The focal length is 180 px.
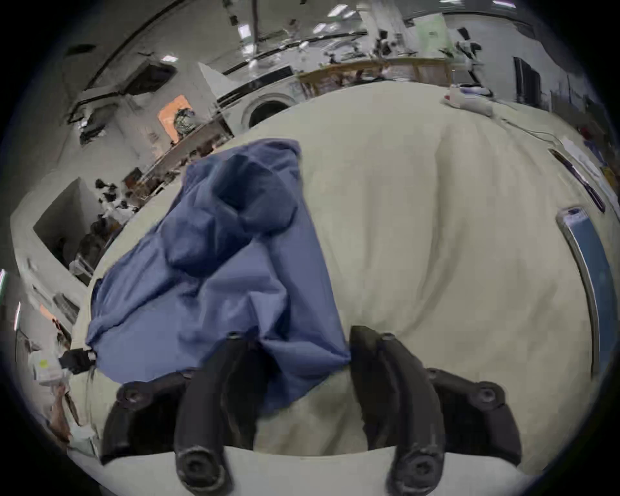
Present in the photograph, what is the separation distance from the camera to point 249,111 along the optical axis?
1.021 metres

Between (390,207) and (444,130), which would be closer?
(390,207)

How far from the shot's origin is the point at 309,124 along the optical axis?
358 millimetres

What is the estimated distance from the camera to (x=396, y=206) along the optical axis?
0.418ft

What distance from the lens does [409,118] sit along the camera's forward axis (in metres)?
0.225

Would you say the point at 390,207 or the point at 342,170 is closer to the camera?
the point at 390,207

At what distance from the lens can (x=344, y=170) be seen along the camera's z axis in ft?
0.596

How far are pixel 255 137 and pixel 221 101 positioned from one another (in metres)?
0.924

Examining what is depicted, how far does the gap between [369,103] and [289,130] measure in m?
0.217

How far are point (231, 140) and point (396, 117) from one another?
2.453 ft

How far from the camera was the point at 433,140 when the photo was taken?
0.541 feet

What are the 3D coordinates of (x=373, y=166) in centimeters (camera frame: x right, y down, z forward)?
(6.4, -8.3, 16.8)

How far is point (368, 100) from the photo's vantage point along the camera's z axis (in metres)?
0.377

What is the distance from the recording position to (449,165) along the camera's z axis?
13.1 cm

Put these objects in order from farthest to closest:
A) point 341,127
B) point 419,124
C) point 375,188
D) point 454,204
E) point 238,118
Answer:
1. point 238,118
2. point 341,127
3. point 419,124
4. point 375,188
5. point 454,204

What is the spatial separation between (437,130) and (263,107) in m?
1.319

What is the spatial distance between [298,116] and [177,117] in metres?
1.398

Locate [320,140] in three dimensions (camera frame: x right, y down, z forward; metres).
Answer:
(0.017, -0.172, 0.262)

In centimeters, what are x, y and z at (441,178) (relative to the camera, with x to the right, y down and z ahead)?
(11.5, -6.1, 12.6)

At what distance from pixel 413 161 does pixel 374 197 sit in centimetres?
6.9

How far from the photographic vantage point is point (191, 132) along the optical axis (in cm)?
104.2

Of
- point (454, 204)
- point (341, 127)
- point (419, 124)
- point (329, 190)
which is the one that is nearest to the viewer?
point (454, 204)

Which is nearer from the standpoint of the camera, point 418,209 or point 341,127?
point 418,209
